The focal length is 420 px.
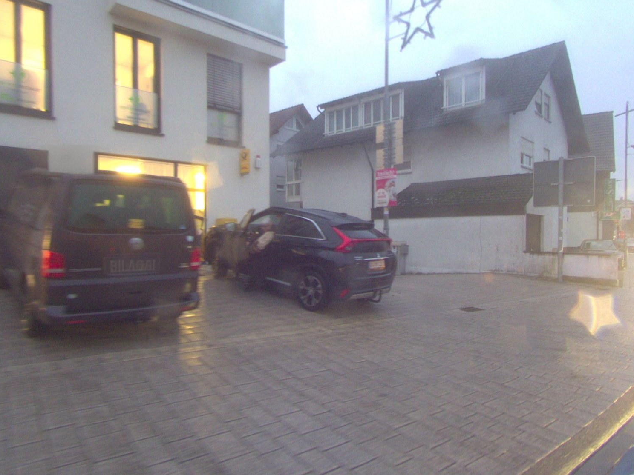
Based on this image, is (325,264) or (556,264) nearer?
(325,264)

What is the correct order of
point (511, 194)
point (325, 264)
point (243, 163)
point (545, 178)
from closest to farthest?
1. point (325, 264)
2. point (243, 163)
3. point (545, 178)
4. point (511, 194)

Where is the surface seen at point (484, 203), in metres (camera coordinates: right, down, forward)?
(6.28, -1.24, 16.03)

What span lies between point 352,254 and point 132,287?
3.49 m

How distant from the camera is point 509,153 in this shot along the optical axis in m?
18.5

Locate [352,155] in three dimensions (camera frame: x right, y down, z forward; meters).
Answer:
(2.03, -4.56, 24.40)

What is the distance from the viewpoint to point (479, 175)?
19436 mm

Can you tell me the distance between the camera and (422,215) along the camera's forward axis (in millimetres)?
17707

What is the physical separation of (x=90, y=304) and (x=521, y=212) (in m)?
14.6

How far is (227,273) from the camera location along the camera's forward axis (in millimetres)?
8809

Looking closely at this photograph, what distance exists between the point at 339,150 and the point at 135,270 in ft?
69.8

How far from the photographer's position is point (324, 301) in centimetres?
703

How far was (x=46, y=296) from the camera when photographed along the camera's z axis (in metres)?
4.32

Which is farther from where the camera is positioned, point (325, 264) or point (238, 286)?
point (238, 286)

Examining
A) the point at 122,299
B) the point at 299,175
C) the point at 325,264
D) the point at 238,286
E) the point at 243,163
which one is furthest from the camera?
the point at 299,175

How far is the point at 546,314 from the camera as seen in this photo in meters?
8.25

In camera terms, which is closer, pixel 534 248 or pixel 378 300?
pixel 378 300

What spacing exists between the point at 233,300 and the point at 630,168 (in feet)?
80.5

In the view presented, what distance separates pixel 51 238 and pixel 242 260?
369 centimetres

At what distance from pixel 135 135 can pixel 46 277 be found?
23.0ft

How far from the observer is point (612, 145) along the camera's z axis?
107 feet

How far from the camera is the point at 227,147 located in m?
12.3

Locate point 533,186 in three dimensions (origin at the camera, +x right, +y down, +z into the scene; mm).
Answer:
(8083, -1830, 16017)
